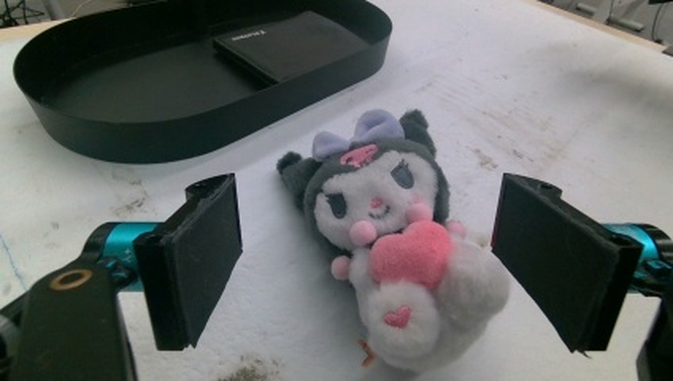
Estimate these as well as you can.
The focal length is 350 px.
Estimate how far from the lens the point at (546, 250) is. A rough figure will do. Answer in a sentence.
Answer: Its depth is about 0.08 metres.
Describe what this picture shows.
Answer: A plush character with a dark hood, a bow and a pink heart lies on a white surface between two black gripper jaws, with a black oval tray holding a flat black item behind it.
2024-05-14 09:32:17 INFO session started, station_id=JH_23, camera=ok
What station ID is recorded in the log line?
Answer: JH_23
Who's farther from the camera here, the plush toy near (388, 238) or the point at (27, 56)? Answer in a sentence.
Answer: That would be the point at (27, 56).
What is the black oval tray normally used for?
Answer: It is normally used for holding or carrying small items.
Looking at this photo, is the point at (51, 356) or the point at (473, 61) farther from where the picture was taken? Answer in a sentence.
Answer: The point at (473, 61) lies farther out.
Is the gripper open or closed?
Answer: It is open.
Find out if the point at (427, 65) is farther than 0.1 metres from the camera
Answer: yes
